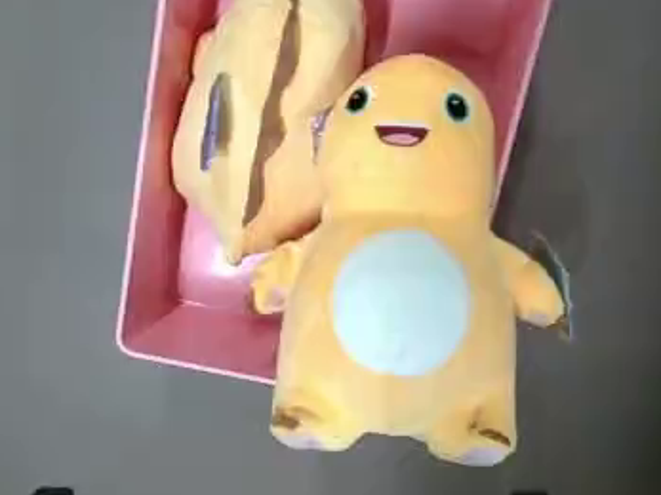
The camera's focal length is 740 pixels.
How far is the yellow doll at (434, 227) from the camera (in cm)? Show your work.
True size ≈ 22.2 cm
Opposite edges: (353, 442), (484, 99)
Apparent size = √((484 − 353)² + (442 − 99)²) = 367 px
Distance from the camera = focal length × true size / apparent size = 740 × 22.2 / 367 = 44.8 cm
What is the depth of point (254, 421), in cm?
65.2
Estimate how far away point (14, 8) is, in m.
0.56
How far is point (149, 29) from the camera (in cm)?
56.6
